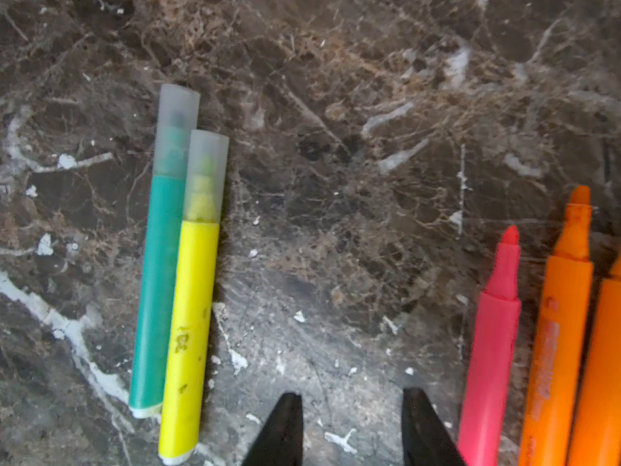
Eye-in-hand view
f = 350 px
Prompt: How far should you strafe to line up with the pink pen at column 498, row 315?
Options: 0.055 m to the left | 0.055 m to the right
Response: 0.055 m to the right

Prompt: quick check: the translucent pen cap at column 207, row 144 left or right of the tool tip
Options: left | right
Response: left

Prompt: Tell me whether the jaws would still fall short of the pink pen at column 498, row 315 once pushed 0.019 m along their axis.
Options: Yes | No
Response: Yes

